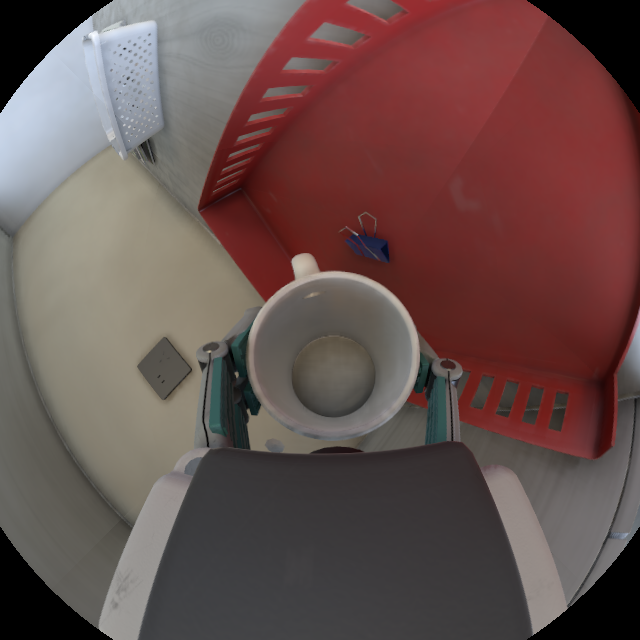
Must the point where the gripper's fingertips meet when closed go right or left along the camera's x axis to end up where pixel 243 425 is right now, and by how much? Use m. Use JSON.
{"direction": "left", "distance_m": 0.042}

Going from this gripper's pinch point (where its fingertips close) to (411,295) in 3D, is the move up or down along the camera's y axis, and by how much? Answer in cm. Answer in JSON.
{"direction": "up", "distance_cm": 3.7}

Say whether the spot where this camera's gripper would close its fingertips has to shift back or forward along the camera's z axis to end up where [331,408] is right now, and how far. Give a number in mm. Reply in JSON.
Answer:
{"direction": "forward", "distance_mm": 40}

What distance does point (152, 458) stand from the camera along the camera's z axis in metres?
0.297

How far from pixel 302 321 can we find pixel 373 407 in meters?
0.070

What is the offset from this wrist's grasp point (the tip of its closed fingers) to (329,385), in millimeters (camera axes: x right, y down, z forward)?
(0, 36, 47)

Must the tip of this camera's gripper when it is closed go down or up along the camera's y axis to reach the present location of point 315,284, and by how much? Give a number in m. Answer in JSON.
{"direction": "up", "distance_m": 0.035}

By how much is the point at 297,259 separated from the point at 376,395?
102 millimetres

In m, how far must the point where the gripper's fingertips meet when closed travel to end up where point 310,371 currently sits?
0.060

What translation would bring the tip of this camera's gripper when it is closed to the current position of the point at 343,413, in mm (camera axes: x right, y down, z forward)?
(11, 57, 38)

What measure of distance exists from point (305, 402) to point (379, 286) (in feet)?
0.370

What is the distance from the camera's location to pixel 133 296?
0.368 metres

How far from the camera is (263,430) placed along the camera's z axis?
37.2 cm

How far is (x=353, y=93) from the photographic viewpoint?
0.283ft

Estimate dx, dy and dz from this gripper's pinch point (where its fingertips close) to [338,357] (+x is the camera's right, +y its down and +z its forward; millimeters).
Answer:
(8, 15, 55)

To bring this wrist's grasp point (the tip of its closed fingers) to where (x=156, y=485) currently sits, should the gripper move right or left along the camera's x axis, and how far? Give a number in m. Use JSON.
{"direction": "left", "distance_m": 0.042}

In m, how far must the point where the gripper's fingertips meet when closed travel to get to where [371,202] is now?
0.105

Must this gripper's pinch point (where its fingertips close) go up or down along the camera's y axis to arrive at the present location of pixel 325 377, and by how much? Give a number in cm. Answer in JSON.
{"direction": "down", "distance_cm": 3.0}

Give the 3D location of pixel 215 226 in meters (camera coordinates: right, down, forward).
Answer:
(-0.119, -0.107, 0.228)

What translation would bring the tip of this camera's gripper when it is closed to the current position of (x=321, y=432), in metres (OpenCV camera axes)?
(-0.007, 0.030, -0.045)
